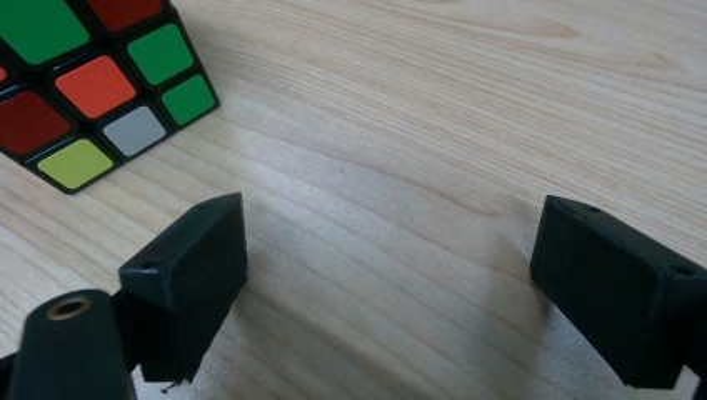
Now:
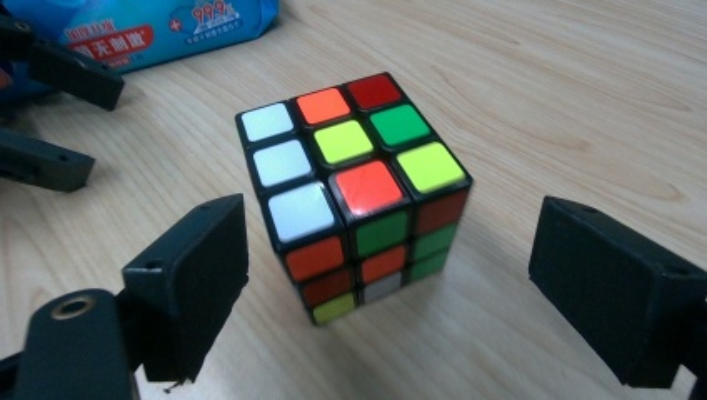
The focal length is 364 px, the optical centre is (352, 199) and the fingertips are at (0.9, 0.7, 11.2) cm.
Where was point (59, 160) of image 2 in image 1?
out of view
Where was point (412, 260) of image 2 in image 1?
[151, 87]
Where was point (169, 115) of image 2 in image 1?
out of view
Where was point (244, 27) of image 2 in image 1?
out of view
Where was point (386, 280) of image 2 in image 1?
[131, 122]
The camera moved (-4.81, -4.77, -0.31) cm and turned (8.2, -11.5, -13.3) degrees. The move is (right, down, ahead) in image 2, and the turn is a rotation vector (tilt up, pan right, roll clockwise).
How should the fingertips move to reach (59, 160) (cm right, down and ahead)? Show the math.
Same point in image 1: out of view, so can't triangulate
Depth ≈ 15.5 cm
Right of the camera ≈ -12.7 cm
Down from the camera ≈ -1.7 cm
Offset = (right, down, depth) - fingertips = (-12.7, -1.7, 15.5) - (0.9, 0.7, 11.2) = (-13.6, -2.4, 4.3) cm
Would closing now pinch that exact spot? no
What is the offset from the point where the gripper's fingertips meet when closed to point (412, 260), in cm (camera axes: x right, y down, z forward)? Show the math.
Same point in image 1: (151, 87)
Lens distortion: small
Corrected for the turn = (151, 87) rotated by (-8.2, 11.5, 13.3) degrees = (264, 118)
Shift in x = 264 - 412 = -148 px
Pixels from centre = 264 - 352 = -88 px
Depth = (focal length × move right - pixels from centre × move ahead) / shift = (364 × (-4.81) - (-88) × (-0.31)) / (-148) = (-1750.84 - 27.28) / (-148) = -1778.12 / (-148) = 12.0 cm
Right of the camera = (x - centre x) × depth / focal length = (412 - 352) × 12.0 / 364 = 2.0 cm
Down from the camera = (y - centre y) × depth / focal length = (260 - 199) × 12.0 / 364 = 2.0 cm
Offset = (right, down, depth) - fingertips = (2.0, 2.0, 12.0) - (0.9, 0.7, 11.2) = (1.1, 1.3, 0.8) cm
Would closing now pinch that exact spot? maybe
